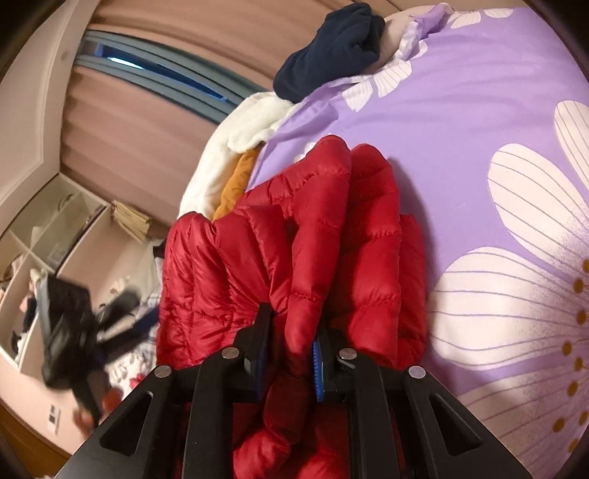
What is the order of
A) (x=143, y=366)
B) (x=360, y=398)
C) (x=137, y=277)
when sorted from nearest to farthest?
(x=360, y=398)
(x=143, y=366)
(x=137, y=277)

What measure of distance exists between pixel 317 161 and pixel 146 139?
4.884 ft

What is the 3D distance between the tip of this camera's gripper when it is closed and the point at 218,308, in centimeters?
4.9

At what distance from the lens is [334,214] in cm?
11.7

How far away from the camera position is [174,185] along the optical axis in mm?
1358

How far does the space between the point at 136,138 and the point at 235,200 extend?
113.7cm

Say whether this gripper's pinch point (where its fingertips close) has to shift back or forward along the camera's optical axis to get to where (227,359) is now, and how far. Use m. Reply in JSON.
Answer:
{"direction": "back", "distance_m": 0.053}

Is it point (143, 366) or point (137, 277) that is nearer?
point (143, 366)

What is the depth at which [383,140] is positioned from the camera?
0.20 metres

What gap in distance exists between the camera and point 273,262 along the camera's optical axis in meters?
0.12

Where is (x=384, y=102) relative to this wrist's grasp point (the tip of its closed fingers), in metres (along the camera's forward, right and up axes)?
(0.091, 0.109, 0.216)

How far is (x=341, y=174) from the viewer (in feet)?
0.41

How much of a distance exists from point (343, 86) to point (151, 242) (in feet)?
5.59

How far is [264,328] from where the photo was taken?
3.83 inches

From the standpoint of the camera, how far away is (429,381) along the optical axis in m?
0.06

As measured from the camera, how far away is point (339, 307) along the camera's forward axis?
113 millimetres

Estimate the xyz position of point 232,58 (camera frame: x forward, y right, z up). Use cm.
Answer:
(82.5, -30.8, 96.8)

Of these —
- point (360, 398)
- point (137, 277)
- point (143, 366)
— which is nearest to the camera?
point (360, 398)

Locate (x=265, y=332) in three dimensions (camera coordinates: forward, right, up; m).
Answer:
(0.095, -0.012, -0.036)

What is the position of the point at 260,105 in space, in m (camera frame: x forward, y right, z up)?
(0.495, -0.084, 0.367)

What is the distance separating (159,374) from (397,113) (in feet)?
0.90

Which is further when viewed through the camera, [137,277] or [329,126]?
[137,277]

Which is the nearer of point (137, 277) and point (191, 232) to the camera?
point (191, 232)

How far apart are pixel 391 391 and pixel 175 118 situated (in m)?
1.46

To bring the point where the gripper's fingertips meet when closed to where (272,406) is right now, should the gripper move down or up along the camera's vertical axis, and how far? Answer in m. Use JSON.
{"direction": "down", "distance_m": 0.034}

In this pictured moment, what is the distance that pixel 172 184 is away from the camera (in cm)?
135.3
